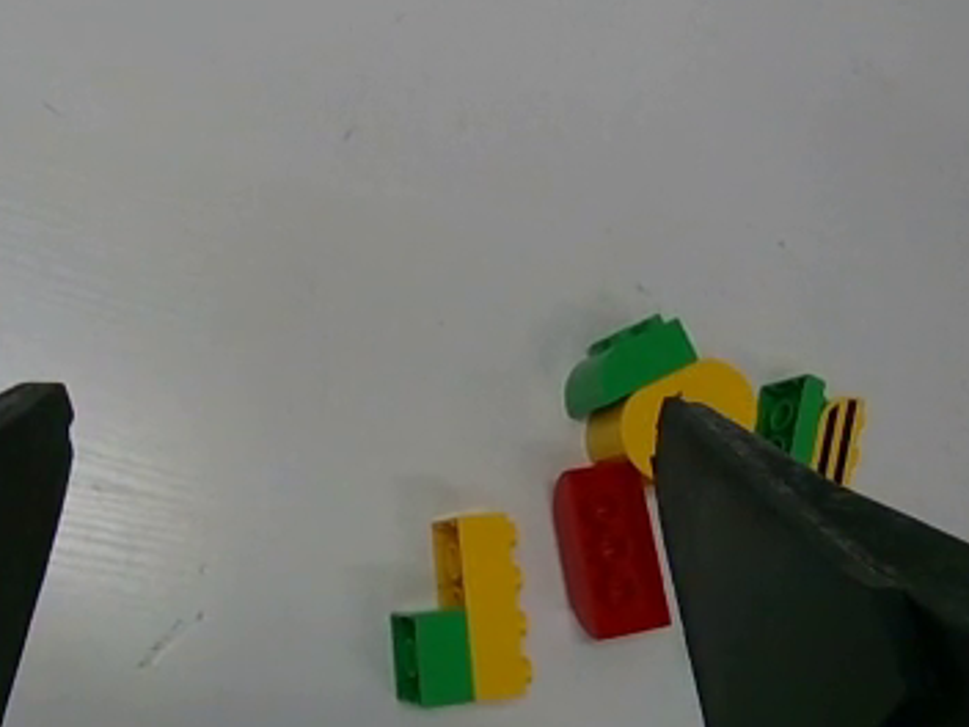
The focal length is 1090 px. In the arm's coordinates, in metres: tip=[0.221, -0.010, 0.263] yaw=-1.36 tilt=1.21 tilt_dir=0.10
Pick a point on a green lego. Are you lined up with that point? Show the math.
Green lego: at (653, 348)
Where the gripper would land, going straight down: (171, 552)
Gap right in the picture ≈ 0.177 m
Gap up in the picture ≈ 0.082 m
Picture right, in the arm's axes = (cos(yaw), sin(yaw)) = (cos(-1.36), sin(-1.36)) = (0.209, -0.978)
Picture up, in the arm's axes = (-sin(yaw), cos(yaw)) = (0.978, 0.209)
Move = gap right · picture right + gap up · picture up = 0.177 · (0.209, -0.978) + 0.082 · (0.978, 0.209) = (0.117, -0.156) m
Goal = tip + move = (0.221, -0.010) + (0.117, -0.156) = (0.338, -0.166) m
Distance to move = √(0.117² + (-0.156)²) = 0.195 m
Lined up (within 0.02 m)? 0.195 ≥ 0.02, so no
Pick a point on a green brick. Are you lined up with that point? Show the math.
Green brick: at (794, 403)
Where the gripper would land, going straight down: (171, 552)
Gap right in the picture ≈ 0.247 m
Gap up in the picture ≈ 0.067 m
Picture right, in the arm's axes = (cos(yaw), sin(yaw)) = (cos(-1.36), sin(-1.36)) = (0.209, -0.978)
Picture up, in the arm's axes = (-sin(yaw), cos(yaw)) = (0.978, 0.209)
Move = gap right · picture right + gap up · picture up = 0.247 · (0.209, -0.978) + 0.067 · (0.978, 0.209) = (0.117, -0.228) m
Goal = tip + move = (0.221, -0.010) + (0.117, -0.228) = (0.338, -0.238) m
Distance to move = √(0.117² + (-0.228)²) = 0.256 m
Lined up (within 0.02 m)? 0.256 ≥ 0.02, so no
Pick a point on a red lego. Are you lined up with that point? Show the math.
Red lego: at (609, 560)
Where the gripper would land, going straight down: (171, 552)
Gap right in the picture ≈ 0.160 m
Gap up in the picture ≈ 0.001 m
Picture right, in the arm's axes = (cos(yaw), sin(yaw)) = (cos(-1.36), sin(-1.36)) = (0.209, -0.978)
Picture up, in the arm's axes = (-sin(yaw), cos(yaw)) = (0.978, 0.209)
Move = gap right · picture right + gap up · picture up = 0.160 · (0.209, -0.978) + 0.001 · (0.978, 0.209) = (0.034, -0.156) m
Goal = tip + move = (0.221, -0.010) + (0.034, -0.156) = (0.255, -0.166) m
Distance to move = √(0.034² + (-0.156)²) = 0.160 m
Lined up (within 0.02 m)? 0.160 ≥ 0.02, so no
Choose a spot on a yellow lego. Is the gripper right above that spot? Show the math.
Yellow lego: at (474, 546)
Where the gripper would land, going straight down: (171, 552)
Gap right in the picture ≈ 0.102 m
Gap up in the picture ≈ 0.003 m
Picture right, in the arm's axes = (cos(yaw), sin(yaw)) = (cos(-1.36), sin(-1.36)) = (0.209, -0.978)
Picture up, in the arm's axes = (-sin(yaw), cos(yaw)) = (0.978, 0.209)
Move = gap right · picture right + gap up · picture up = 0.102 · (0.209, -0.978) + 0.003 · (0.978, 0.209) = (0.024, -0.099) m
Goal = tip + move = (0.221, -0.010) + (0.024, -0.099) = (0.245, -0.109) m
Distance to move = √(0.024² + (-0.099)²) = 0.102 m
Lined up (within 0.02 m)? 0.102 ≥ 0.02, so no
